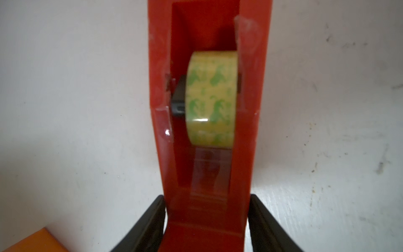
pixel column 76, row 237 to the red tape dispenser at pixel column 159, row 65 straight line:
21.7 cm
nearer of the red tape dispenser at pixel column 159, row 65 and pixel column 308, row 201:
the red tape dispenser at pixel column 159, row 65
pixel column 76, row 237/pixel column 305, row 78 farther from lens:
pixel column 76, row 237
distant one of pixel column 329, row 204, pixel column 57, row 240:
pixel column 57, row 240
viewer distance to pixel column 299, row 214:
12.1 cm
distance camera to pixel column 177, row 215:
8.1 cm
distance between pixel column 177, row 215 and pixel column 57, row 240:
19.8 cm
